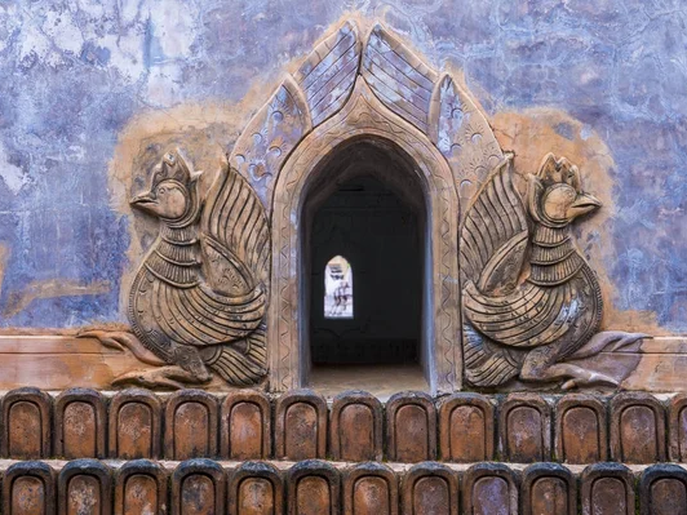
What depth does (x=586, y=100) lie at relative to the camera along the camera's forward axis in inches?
236

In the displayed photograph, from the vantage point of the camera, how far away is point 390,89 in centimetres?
603

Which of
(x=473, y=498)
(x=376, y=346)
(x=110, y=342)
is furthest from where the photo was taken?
(x=376, y=346)

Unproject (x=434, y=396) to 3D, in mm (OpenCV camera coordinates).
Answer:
(589, 903, 5975)

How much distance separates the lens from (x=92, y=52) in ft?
20.0

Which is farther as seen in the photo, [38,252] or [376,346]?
[376,346]

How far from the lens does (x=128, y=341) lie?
5944mm

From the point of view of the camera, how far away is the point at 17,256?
6.05m

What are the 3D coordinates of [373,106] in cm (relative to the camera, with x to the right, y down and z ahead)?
(20, -98, 601)

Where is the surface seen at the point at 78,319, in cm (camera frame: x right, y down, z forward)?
(-173, 40, 601)

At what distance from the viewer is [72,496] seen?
478 centimetres

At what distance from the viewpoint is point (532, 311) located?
5.94m

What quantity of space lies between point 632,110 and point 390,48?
1618 mm

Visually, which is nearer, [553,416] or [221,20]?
[553,416]

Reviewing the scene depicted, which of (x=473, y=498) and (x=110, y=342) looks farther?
(x=110, y=342)

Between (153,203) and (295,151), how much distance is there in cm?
98

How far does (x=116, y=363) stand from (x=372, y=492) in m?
2.10

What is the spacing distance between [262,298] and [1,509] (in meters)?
2.00

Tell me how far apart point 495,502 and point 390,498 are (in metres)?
0.53

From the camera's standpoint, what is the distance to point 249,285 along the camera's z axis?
19.5 feet

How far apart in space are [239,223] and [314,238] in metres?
4.33

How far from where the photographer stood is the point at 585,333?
5914mm

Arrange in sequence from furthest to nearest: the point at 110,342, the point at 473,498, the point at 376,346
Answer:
the point at 376,346, the point at 110,342, the point at 473,498
